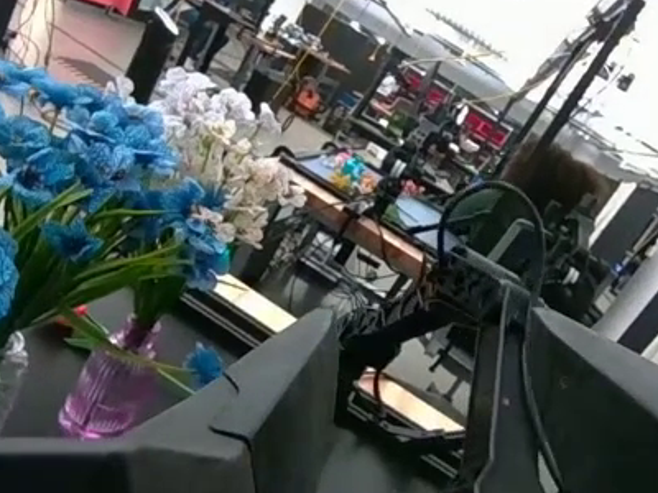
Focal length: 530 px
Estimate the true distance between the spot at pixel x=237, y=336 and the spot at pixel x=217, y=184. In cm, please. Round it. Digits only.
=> 43
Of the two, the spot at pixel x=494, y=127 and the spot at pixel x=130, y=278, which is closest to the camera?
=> spot at pixel x=130, y=278
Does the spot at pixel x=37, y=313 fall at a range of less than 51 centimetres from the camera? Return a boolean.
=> true
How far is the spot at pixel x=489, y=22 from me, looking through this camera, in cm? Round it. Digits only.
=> 496
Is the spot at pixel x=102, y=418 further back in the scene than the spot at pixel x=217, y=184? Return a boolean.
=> true
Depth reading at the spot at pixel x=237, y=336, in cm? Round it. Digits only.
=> 79
